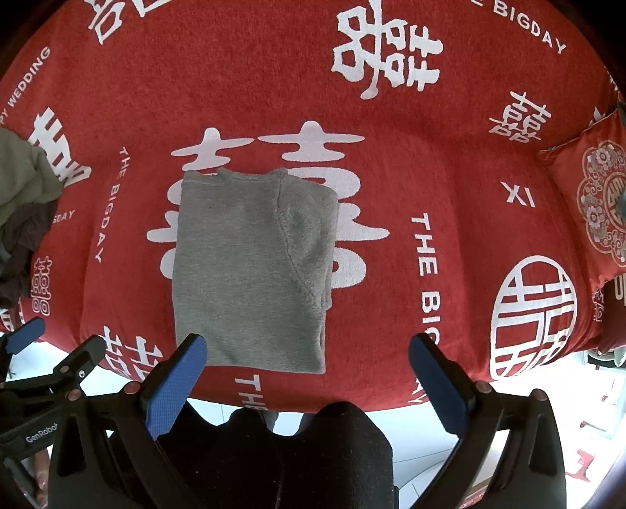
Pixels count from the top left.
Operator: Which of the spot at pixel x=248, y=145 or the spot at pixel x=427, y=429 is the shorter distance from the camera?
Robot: the spot at pixel x=248, y=145
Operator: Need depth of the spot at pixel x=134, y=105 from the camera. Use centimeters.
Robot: 29.0 centimetres
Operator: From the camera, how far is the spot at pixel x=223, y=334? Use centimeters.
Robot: 27.6 centimetres
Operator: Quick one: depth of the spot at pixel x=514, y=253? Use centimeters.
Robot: 32.2 centimetres
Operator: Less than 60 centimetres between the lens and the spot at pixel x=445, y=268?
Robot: yes
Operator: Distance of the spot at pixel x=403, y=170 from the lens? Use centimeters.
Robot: 36.9 centimetres
